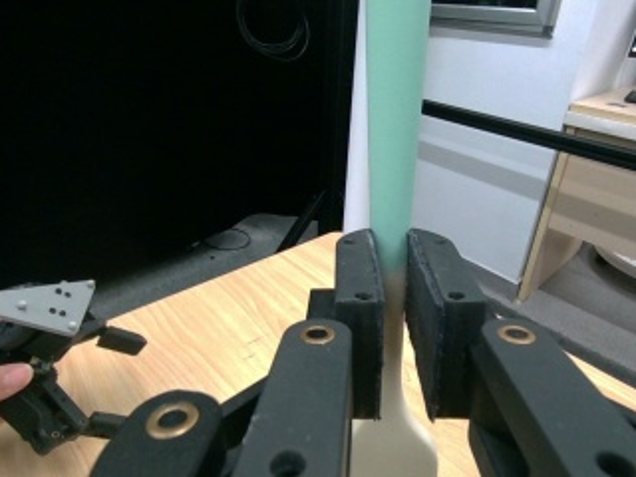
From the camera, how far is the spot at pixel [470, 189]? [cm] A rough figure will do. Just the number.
161
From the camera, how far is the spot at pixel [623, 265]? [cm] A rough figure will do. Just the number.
164
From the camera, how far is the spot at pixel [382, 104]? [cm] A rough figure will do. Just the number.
8
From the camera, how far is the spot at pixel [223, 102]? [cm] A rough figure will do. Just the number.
165
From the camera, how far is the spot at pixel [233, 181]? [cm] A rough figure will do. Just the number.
183
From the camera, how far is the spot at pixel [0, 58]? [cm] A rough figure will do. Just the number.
117
